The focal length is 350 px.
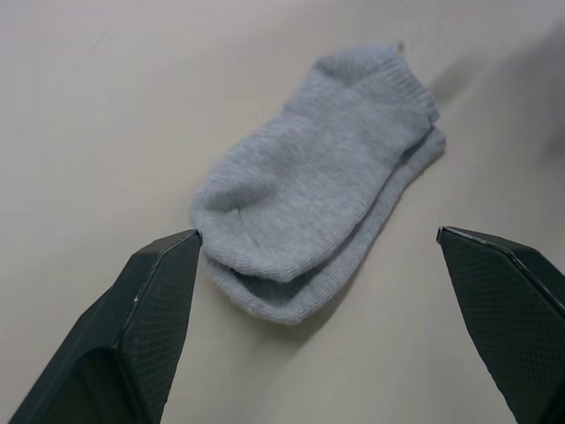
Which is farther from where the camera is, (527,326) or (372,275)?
(372,275)

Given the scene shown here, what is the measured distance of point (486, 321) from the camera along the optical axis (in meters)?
0.075

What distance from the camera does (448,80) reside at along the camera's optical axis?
23.9 centimetres

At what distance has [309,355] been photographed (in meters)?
0.144

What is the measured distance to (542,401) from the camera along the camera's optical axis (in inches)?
2.35

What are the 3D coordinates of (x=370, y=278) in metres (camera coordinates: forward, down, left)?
(0.164, 0.032, -0.042)

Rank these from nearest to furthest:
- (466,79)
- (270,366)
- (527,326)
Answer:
1. (527,326)
2. (270,366)
3. (466,79)

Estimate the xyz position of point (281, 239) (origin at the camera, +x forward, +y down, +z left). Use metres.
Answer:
(0.141, 0.012, 0.000)

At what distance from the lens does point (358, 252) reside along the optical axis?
0.169 metres

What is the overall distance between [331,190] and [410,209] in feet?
0.154

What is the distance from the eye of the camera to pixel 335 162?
189mm

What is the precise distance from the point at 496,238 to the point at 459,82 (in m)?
0.198

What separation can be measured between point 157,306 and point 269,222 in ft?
0.277

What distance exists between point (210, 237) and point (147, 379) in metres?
0.079

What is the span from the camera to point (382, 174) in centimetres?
18.6

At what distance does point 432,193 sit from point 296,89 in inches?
4.15

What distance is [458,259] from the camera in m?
0.088

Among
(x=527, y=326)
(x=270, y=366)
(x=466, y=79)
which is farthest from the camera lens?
(x=466, y=79)

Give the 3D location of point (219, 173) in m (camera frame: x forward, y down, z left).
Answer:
(0.157, -0.017, 0.028)

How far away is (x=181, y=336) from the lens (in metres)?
0.079

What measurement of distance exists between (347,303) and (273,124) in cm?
10.5
